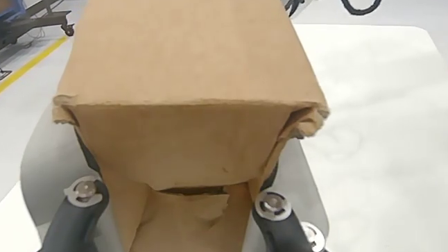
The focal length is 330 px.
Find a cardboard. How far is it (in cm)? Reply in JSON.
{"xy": [187, 82], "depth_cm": 8.1}
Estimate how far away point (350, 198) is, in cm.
36.8
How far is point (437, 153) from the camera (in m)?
0.40
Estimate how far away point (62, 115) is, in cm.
8.1
